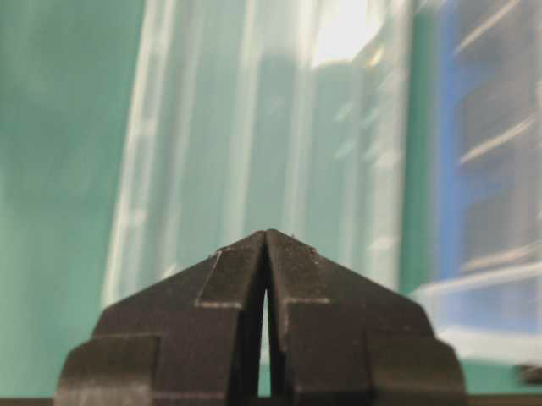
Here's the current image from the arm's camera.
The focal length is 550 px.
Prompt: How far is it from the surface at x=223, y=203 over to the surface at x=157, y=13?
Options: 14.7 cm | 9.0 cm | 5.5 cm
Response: 14.7 cm

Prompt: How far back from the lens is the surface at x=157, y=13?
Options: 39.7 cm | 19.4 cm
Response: 39.7 cm

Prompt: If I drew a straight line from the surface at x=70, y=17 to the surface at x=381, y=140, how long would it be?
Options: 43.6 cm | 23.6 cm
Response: 23.6 cm

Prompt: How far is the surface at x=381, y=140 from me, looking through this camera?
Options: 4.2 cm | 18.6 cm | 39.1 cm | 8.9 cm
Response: 39.1 cm

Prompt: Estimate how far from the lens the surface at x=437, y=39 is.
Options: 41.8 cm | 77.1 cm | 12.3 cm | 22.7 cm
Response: 41.8 cm

